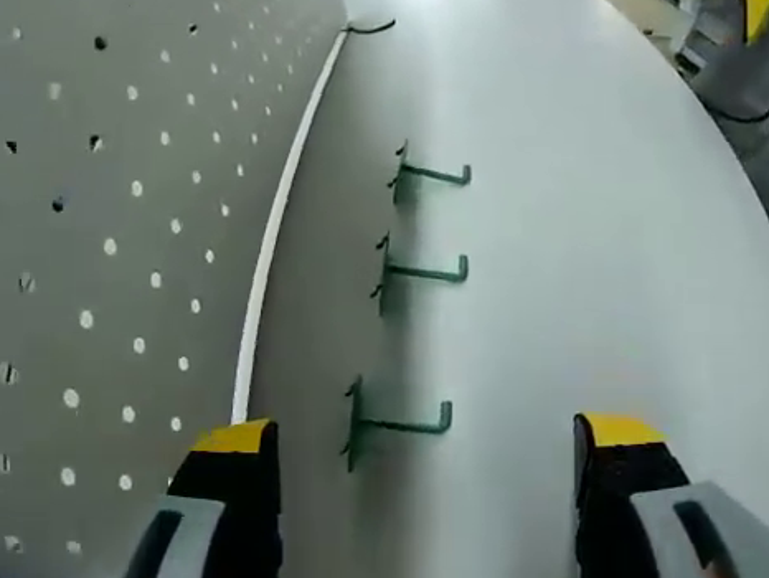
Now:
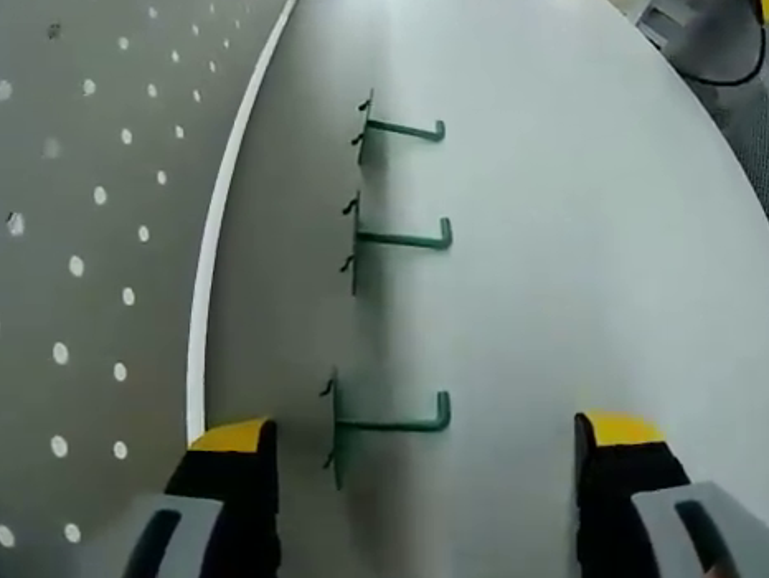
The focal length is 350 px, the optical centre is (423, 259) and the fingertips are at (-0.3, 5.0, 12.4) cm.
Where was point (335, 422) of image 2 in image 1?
[353, 418]
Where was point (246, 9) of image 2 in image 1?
[296, 52]
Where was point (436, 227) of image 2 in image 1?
[455, 262]
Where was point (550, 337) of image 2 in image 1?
[551, 360]
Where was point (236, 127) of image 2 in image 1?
[288, 168]
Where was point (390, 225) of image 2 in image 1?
[415, 260]
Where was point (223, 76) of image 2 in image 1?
[277, 119]
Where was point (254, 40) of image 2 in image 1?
[304, 80]
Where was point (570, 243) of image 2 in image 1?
[576, 279]
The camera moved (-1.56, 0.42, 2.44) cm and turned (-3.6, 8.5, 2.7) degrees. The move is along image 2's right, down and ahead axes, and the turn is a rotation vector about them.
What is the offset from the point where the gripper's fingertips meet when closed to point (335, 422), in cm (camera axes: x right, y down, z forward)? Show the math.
In image 1: (353, 418)
Lens distortion: too large to triangulate
Depth: about 11.9 cm
Right of the camera: about -3.3 cm
Down from the camera: about 6.1 cm
Offset = (right, down, depth) - fingertips = (-3.3, 6.1, 11.9) - (-0.3, 5.0, 12.4) = (-3.0, 1.1, -0.5) cm
Would the fingertips close on that exact spot? maybe
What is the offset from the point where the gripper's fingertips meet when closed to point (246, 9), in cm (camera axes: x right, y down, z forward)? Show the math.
In image 1: (296, 52)
Lens distortion: too large to triangulate
Depth: about 17.0 cm
Right of the camera: about -12.1 cm
Down from the camera: about -17.1 cm
Offset = (right, down, depth) - fingertips = (-12.1, -17.1, 17.0) - (-0.3, 5.0, 12.4) = (-11.8, -22.1, 4.6) cm
Would the fingertips close on that exact spot? no
